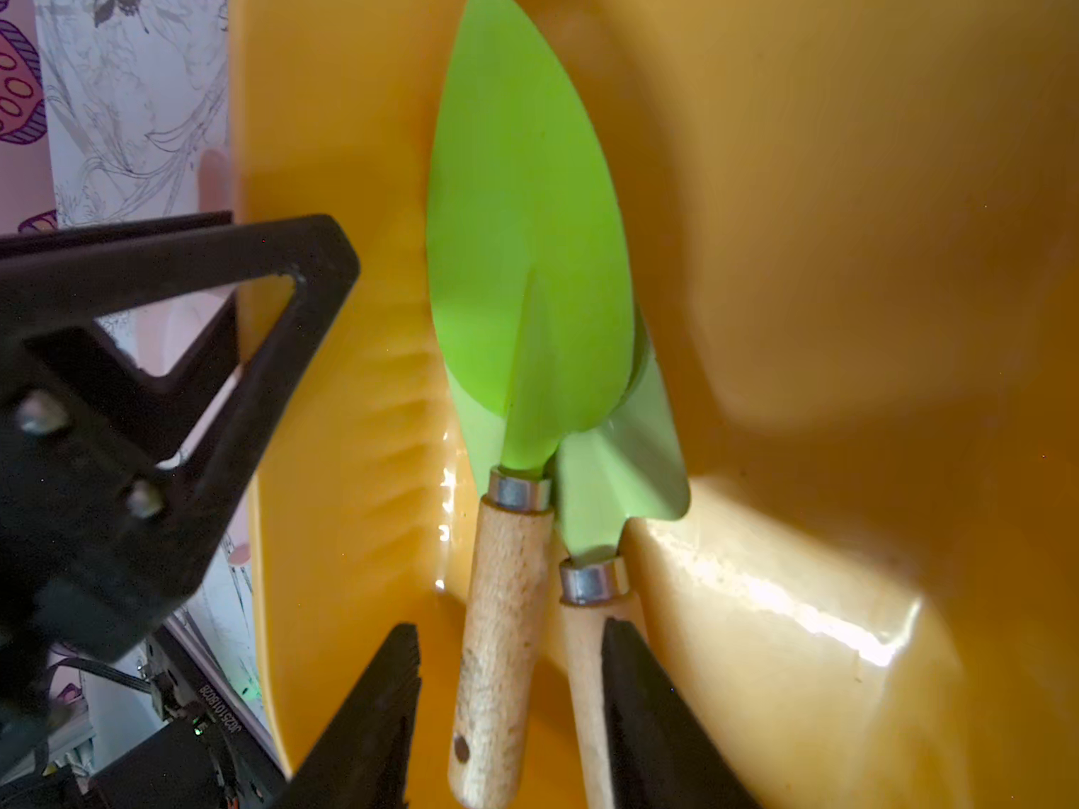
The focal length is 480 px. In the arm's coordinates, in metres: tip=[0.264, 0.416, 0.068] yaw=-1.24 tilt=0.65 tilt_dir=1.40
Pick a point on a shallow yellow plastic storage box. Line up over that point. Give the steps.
Shallow yellow plastic storage box: pixel (902, 147)
Going straight down, the gripper lands at: (597, 561)
Gap right in the image ≈ 0.055 m
Gap up in the image ≈ 0.091 m
Image right, in the arm's axes = (cos(yaw), sin(yaw)) = (cos(-1.24), sin(-1.24)) = (0.325, -0.946)
Image up, in the arm's axes = (-sin(yaw), cos(yaw)) = (0.946, 0.325)
Move = gap right × image right + gap up × image up = 0.055 × (0.325, -0.946) + 0.091 × (0.946, 0.325) = (0.104, -0.022) m
Goal = tip + move = (0.264, 0.416) + (0.104, -0.022) = (0.368, 0.394) m
Length of the move = √(0.104² + (-0.022)²) = 0.106 m
Lined up before the move (within 0.02 m)? 0.106 ≥ 0.02, so no
